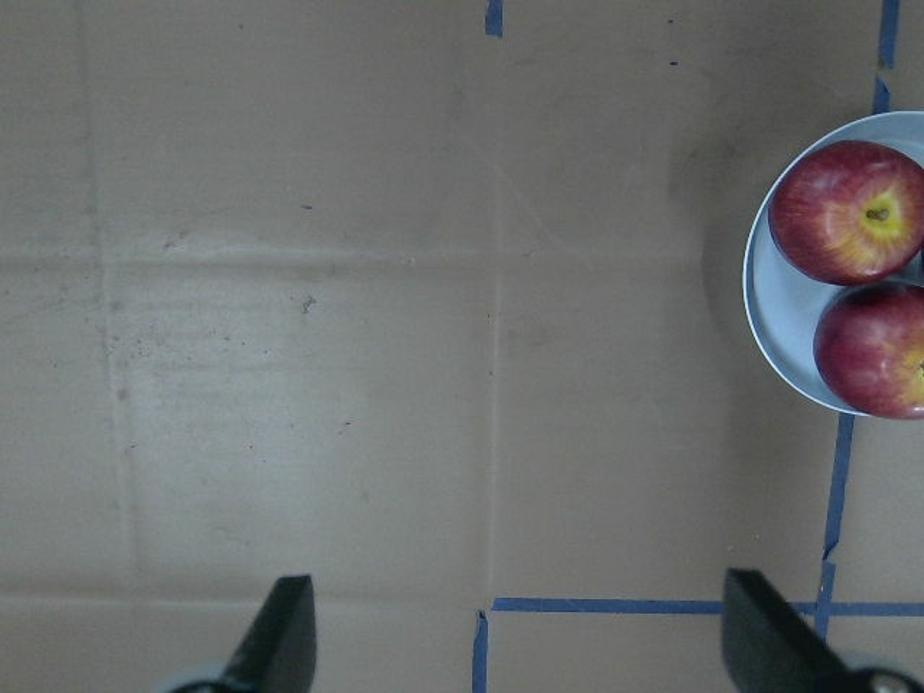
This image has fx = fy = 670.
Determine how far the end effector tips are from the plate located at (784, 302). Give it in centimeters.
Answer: About 31.9 centimetres
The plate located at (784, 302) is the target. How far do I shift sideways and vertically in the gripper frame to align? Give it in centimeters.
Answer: 18.0 centimetres right and 6.0 centimetres up
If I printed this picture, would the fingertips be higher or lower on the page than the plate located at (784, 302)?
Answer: Lower
